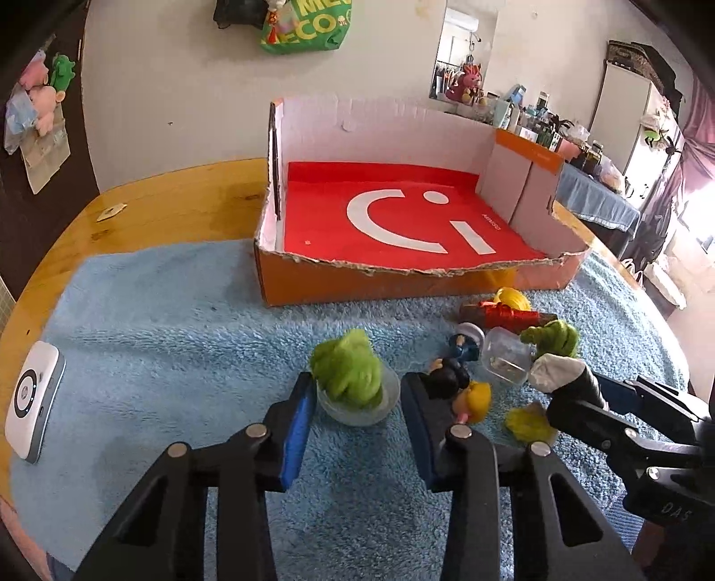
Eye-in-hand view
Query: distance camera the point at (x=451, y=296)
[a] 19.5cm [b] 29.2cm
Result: [a] 19.5cm
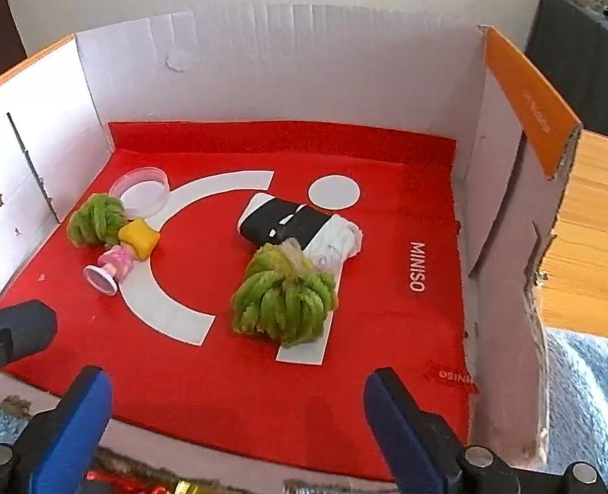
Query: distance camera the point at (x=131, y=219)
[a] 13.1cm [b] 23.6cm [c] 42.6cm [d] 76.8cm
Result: [b] 23.6cm
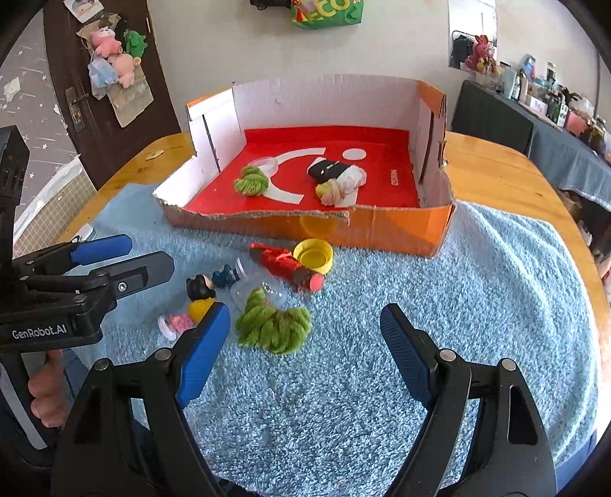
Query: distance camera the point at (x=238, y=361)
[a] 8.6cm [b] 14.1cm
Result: [b] 14.1cm
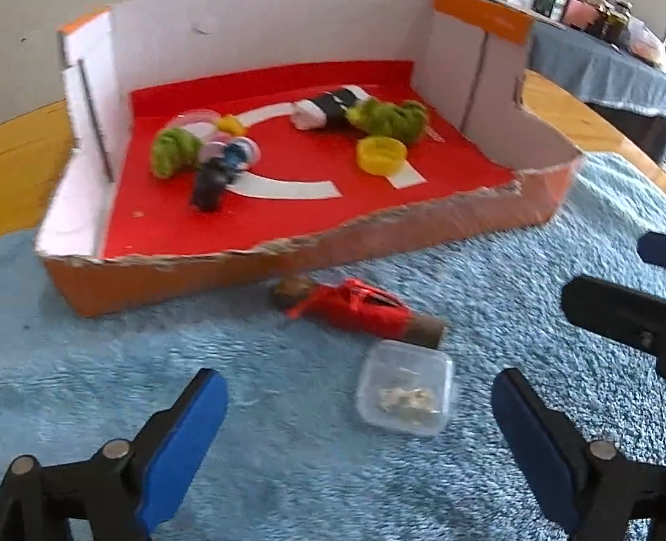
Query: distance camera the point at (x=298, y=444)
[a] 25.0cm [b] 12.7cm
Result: [b] 12.7cm
